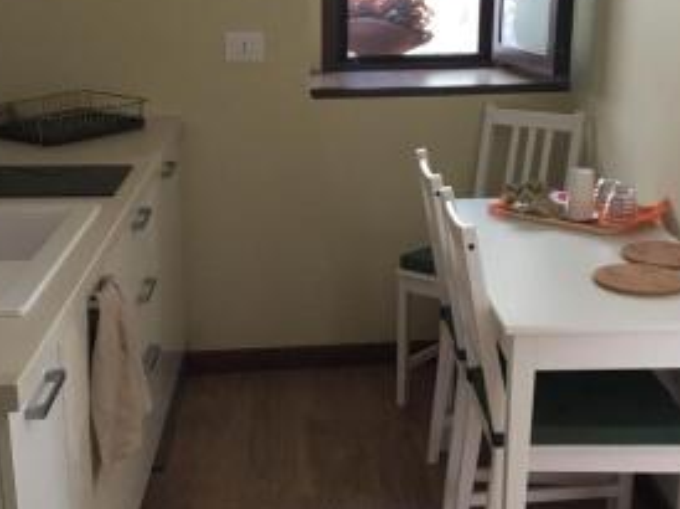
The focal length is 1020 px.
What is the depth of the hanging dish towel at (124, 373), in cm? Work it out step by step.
Endpoints: (110, 277), (118, 464)
Physical size ≈ 35.4 cm
Apparent size = √((118 − 110)² + (464 − 277)²) = 187 px
Distance = focal length × physical size ÷ apparent size = 1020 × 35.4 ÷ 187 = 193.1 cm
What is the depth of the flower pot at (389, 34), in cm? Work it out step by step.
Endpoints: (347, 36), (431, 36)
Physical size ≈ 30.7 cm
Apparent size = 431 − 347 = 84 px
Distance = focal length × physical size ÷ apparent size = 1020 × 30.7 ÷ 84 = 372.8 cm
